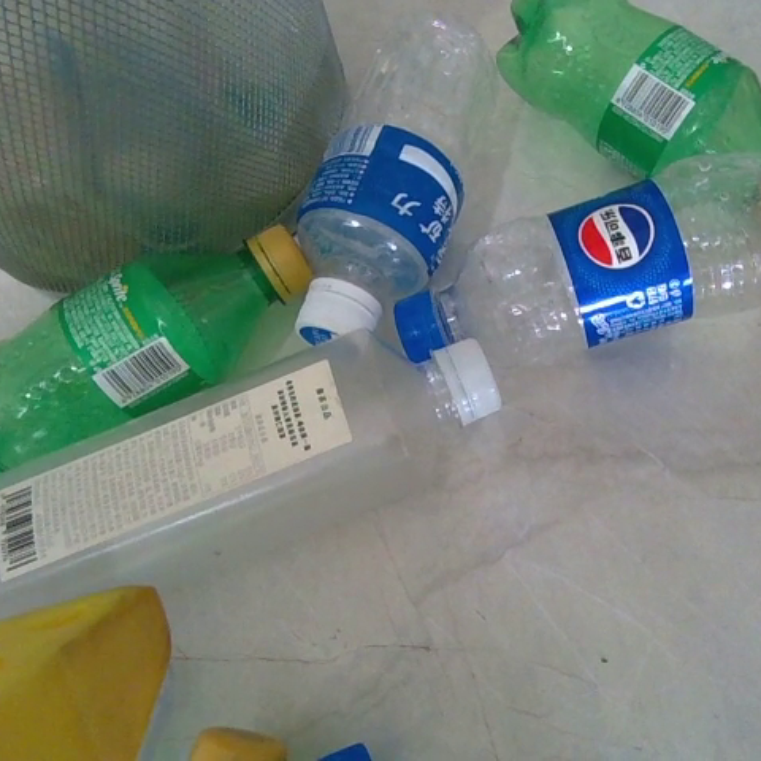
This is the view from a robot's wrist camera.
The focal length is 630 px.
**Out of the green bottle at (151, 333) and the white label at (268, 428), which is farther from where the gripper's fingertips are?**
The green bottle

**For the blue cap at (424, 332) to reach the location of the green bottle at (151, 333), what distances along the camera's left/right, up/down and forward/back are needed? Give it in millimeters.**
Left: 104 mm, down: 1 mm, back: 9 mm

